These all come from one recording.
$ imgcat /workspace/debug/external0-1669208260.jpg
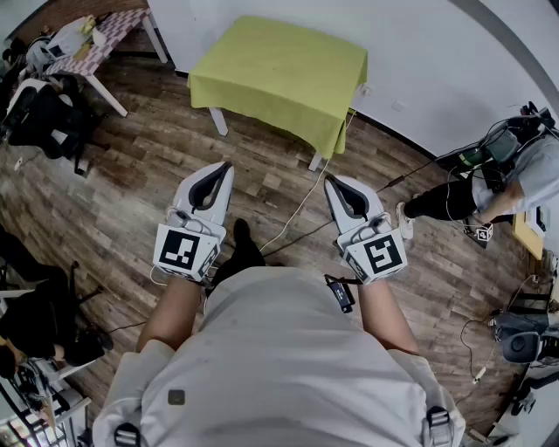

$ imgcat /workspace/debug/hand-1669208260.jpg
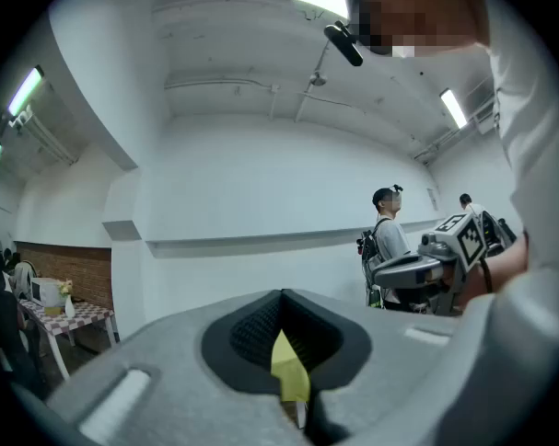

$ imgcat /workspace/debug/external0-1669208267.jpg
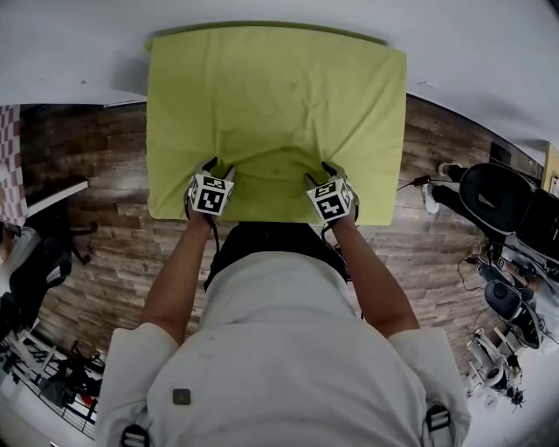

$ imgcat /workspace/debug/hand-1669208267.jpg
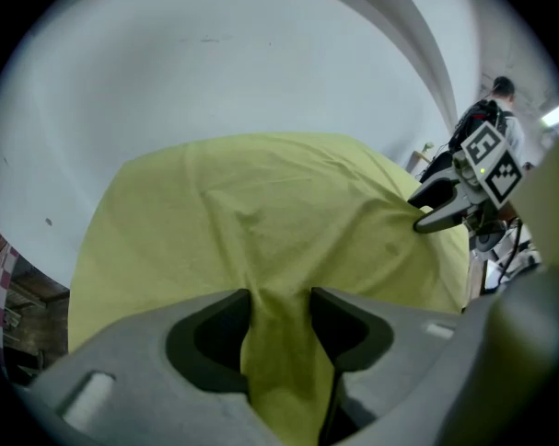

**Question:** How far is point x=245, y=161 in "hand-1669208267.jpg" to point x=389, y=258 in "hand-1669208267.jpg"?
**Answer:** 28cm

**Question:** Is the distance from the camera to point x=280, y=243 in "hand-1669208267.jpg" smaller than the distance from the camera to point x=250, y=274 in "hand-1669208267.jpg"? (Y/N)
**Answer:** N

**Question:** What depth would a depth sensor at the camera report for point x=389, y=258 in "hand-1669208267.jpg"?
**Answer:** 14cm

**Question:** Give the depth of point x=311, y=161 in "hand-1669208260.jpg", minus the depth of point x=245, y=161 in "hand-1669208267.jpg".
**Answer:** 129cm

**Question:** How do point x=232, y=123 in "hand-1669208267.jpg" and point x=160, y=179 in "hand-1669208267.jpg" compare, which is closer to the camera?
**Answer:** point x=160, y=179 in "hand-1669208267.jpg"

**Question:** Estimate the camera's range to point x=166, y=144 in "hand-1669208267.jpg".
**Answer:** 33cm

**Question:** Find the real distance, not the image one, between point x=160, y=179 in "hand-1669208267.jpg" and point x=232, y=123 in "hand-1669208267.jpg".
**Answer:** 32cm

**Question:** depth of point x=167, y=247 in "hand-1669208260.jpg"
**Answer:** 111cm

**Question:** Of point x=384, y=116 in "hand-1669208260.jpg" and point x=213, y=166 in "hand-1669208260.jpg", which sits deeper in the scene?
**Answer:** point x=384, y=116 in "hand-1669208260.jpg"

